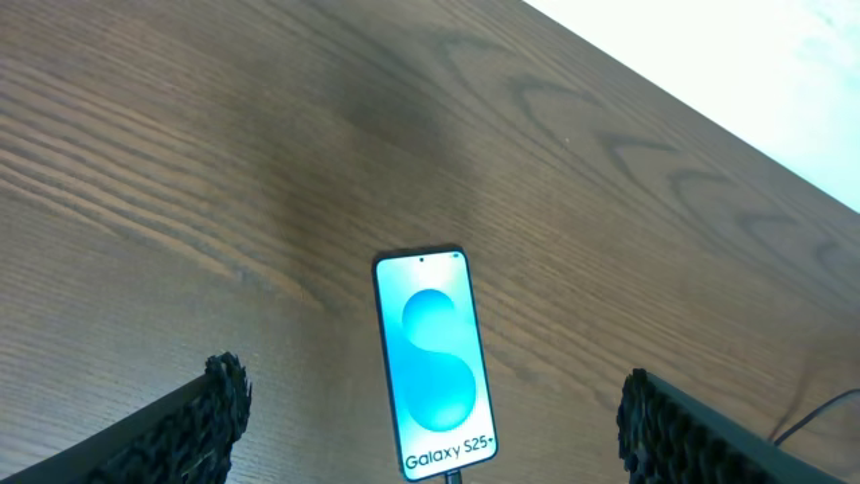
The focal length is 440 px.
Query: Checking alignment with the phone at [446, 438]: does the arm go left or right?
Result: For the phone at [446, 438], it's right.
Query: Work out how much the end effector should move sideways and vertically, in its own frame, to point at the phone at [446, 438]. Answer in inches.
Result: Go 0.4 inches right and 7.4 inches down.
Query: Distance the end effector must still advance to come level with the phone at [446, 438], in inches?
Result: 5.7 inches or so.
